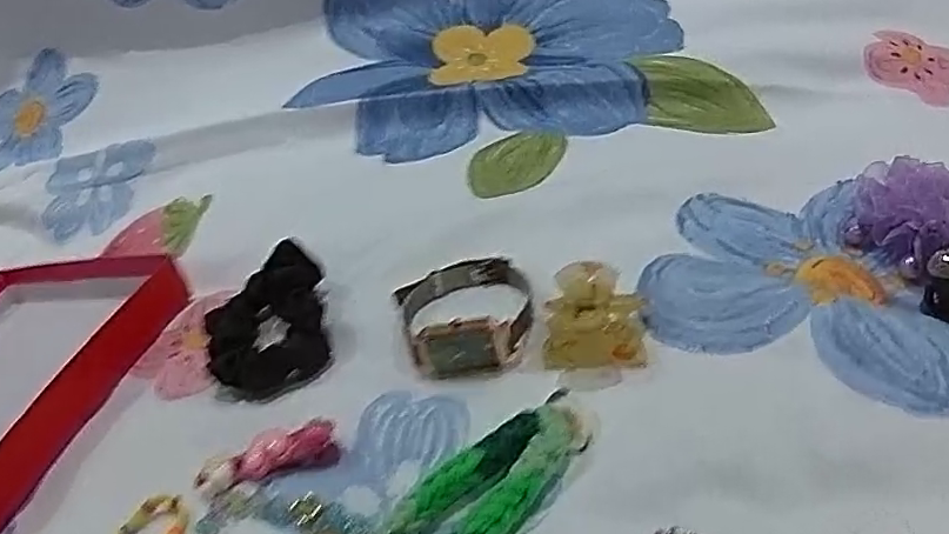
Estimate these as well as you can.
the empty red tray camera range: 30 cm
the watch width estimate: 6 cm
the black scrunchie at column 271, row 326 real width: 6 cm
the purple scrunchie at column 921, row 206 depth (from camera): 26 cm
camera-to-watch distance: 29 cm
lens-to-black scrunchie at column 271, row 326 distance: 32 cm
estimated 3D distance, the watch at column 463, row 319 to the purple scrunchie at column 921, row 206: 21 cm
